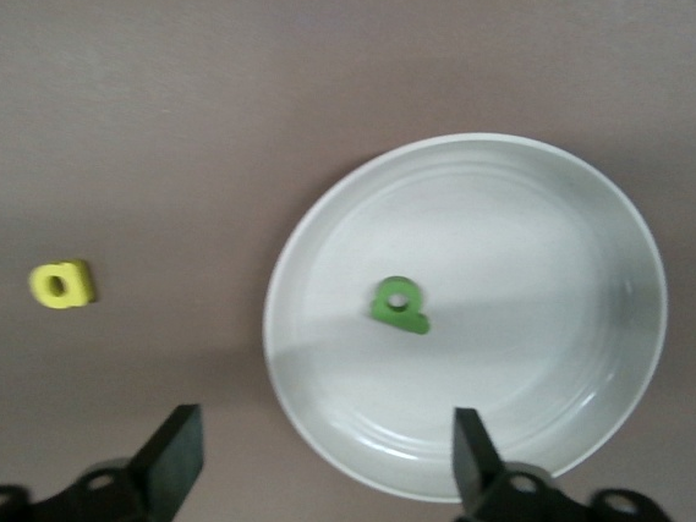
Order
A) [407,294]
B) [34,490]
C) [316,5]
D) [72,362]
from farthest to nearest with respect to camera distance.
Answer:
1. [34,490]
2. [72,362]
3. [407,294]
4. [316,5]

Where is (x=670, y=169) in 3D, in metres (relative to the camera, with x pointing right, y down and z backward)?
(0.163, -0.046, -0.231)

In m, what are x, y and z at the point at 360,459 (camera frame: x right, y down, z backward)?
(0.007, 0.109, -0.263)

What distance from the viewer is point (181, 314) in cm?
25.8

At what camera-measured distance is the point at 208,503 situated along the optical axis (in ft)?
0.961

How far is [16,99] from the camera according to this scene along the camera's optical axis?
8.95 inches

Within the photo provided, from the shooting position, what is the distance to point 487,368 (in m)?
0.260

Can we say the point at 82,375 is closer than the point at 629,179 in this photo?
No

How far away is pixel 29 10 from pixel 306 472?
0.278 metres

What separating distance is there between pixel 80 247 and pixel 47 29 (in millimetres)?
104

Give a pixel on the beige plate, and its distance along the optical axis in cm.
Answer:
[581, 201], 22.2 cm

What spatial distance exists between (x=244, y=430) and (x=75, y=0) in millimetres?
235

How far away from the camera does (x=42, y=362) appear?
26.7cm

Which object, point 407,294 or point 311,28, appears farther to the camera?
point 407,294

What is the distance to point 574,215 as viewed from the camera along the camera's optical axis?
0.750 feet

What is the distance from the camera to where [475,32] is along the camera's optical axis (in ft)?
0.705

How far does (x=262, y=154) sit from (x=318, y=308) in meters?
0.083

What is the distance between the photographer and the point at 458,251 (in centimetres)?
24.1
